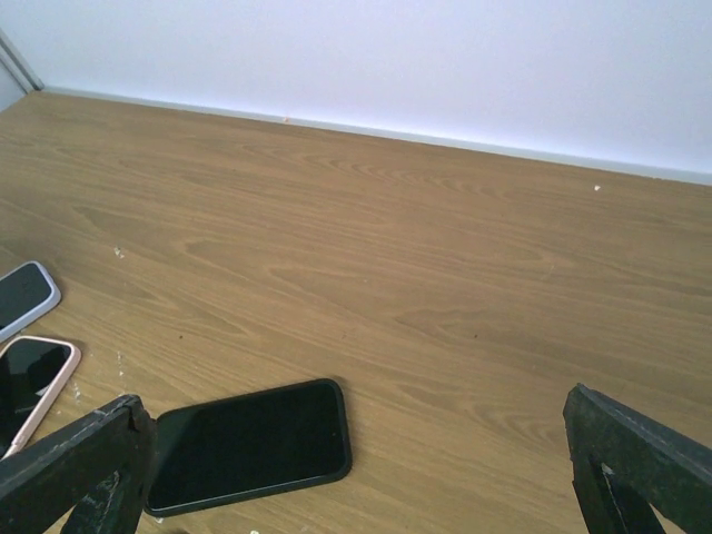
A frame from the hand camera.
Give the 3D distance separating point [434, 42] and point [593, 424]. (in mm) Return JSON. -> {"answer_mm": 464}
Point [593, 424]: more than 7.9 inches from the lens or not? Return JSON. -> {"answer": false}
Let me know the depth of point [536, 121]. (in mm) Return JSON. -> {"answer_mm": 482}
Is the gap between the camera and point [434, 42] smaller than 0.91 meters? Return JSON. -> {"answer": true}
